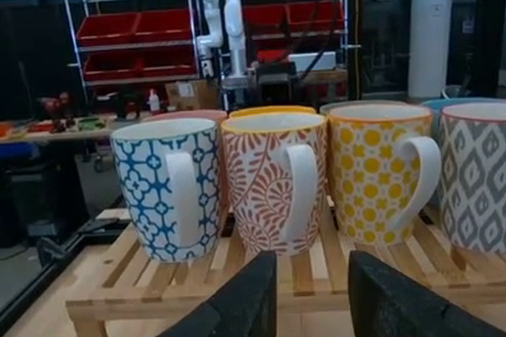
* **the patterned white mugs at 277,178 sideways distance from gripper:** 1.4 centimetres to the left
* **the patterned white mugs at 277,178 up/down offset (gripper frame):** 3.0 centimetres down
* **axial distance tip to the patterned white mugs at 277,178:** 18.9 centimetres
